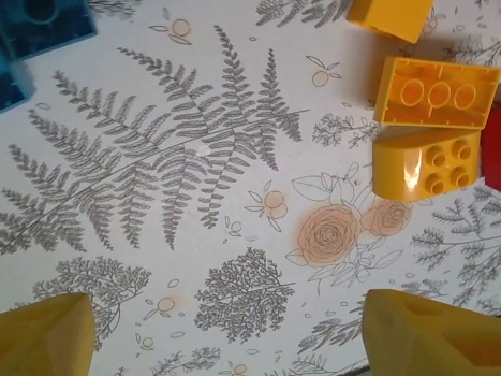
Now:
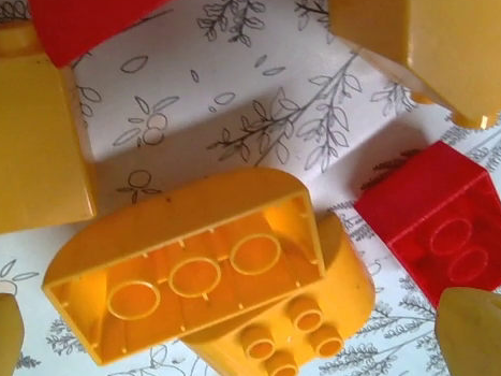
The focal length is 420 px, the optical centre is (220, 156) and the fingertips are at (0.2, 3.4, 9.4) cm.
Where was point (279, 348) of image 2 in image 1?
[440, 170]
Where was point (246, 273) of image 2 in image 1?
[456, 105]
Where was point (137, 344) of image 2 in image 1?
[401, 119]
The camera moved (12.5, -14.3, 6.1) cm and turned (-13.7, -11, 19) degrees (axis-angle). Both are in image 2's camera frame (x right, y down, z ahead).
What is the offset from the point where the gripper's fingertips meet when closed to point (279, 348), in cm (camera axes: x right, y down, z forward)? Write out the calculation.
In image 1: (440, 170)
Lens distortion: small
With the camera's turn undone = (440, 170) rotated by (13.7, 11, -19) degrees = (541, -37)
Parallax in y = -37 - 348 = -385 px
Pixels from centre = -37 - 156 = -193 px
Depth = (focal length * move down - pixels from centre * move ahead) / parallax = (420 * (-14.3) - (-193) * 6.1) / (-385) = (-6006 - (-1177.3)) / (-385) = -4828.7 / (-385) = 12.5 cm
Right of the camera = (x - centre x) * depth / focal length = (279 - 220) * 12.5 / 420 = 1.8 cm
Down from the camera = (y - centre y) * depth / focal length = (348 - 156) * 12.5 / 420 = 5.7 cm
Offset = (right, down, depth) - fingertips = (1.8, 5.7, 12.5) - (0.2, 3.4, 9.4) = (1.6, 2.3, 3.1) cm
Is that point where the fingertips would close? no
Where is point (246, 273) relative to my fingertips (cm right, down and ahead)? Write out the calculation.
In image 1: (456, 105)
Lens distortion: small
With the camera's turn undone = (456, 105) rotated by (13.7, 11, -19) degrees = (547, -127)
Parallax in y = -127 - 273 = -400 px
Pixels from centre = -127 - 156 = -283 px
Depth = (focal length * move down - pixels from centre * move ahead) / parallax = (420 * (-14.3) - (-283) * 6.1) / (-400) = (-6006 - (-1726.3)) / (-400) = -4279.7 / (-400) = 10.7 cm
Right of the camera = (x - centre x) * depth / focal length = (246 - 220) * 10.7 / 420 = 0.7 cm
Down from the camera = (y - centre y) * depth / focal length = (273 - 156) * 10.7 / 420 = 3.0 cm
Offset = (right, down, depth) - fingertips = (0.7, 3.0, 10.7) - (0.2, 3.4, 9.4) = (0.5, -0.4, 1.3) cm
Is that point where the fingertips would close? maybe
